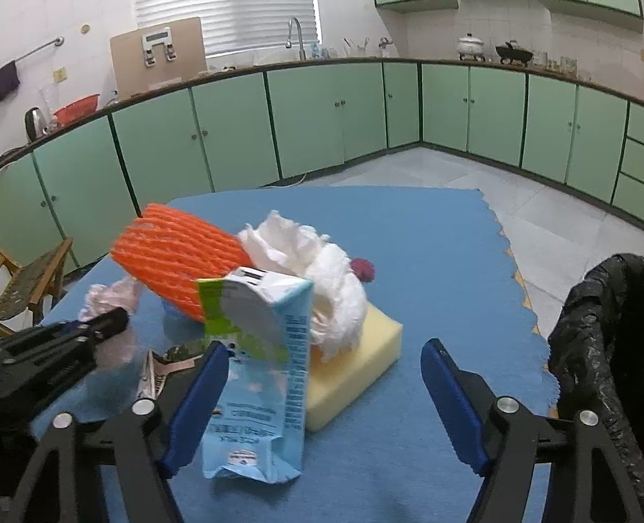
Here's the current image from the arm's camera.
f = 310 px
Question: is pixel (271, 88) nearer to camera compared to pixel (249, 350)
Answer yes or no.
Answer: No

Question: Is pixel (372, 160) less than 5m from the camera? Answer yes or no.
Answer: Yes

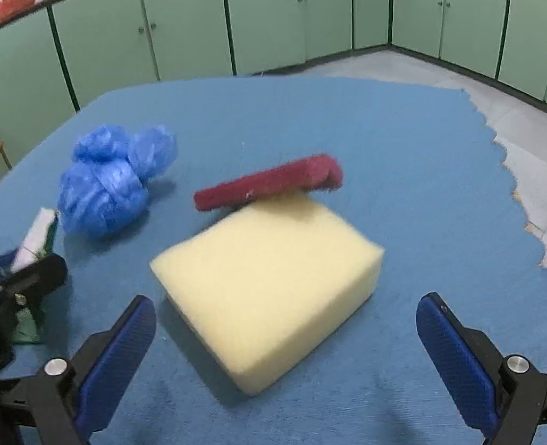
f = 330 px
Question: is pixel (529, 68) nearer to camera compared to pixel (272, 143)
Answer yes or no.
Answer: No

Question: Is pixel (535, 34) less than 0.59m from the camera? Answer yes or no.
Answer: No

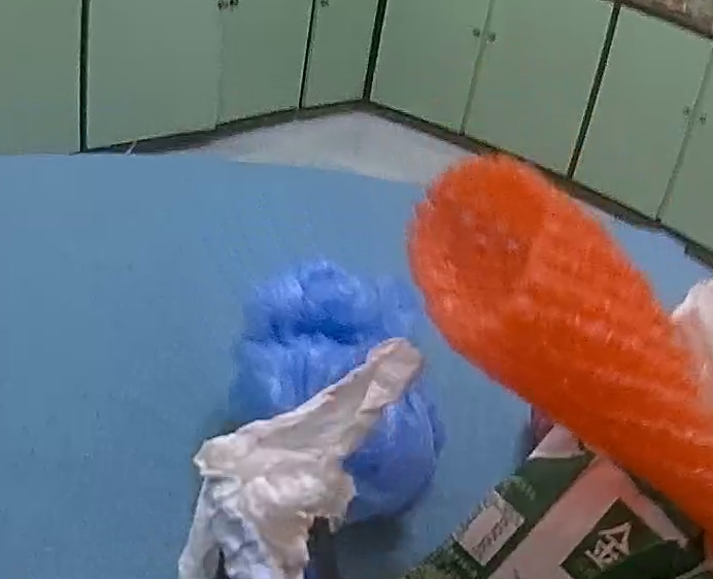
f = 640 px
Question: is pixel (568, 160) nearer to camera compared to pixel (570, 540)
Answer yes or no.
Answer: No

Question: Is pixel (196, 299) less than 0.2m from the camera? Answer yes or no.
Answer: No

